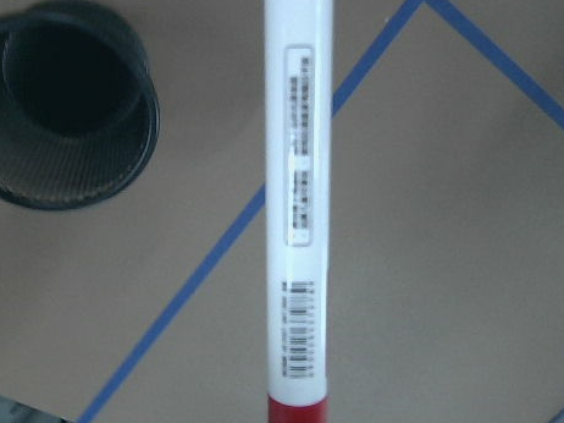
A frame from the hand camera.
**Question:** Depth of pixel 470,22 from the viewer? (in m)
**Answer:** 0.374 metres from the camera.

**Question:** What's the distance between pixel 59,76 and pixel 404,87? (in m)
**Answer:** Around 0.222 metres.

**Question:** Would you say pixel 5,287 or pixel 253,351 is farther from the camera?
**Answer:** Pixel 253,351 is more distant.

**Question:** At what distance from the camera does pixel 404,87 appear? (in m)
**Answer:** Depth: 0.385 metres.

